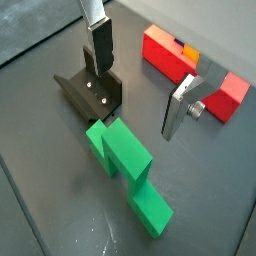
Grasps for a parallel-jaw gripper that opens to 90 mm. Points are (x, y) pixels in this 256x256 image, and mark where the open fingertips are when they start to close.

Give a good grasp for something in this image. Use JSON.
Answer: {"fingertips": [[105, 180], [144, 142]]}

